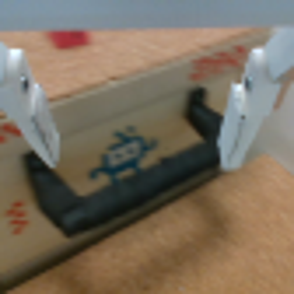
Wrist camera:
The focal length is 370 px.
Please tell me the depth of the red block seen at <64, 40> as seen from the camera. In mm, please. 365
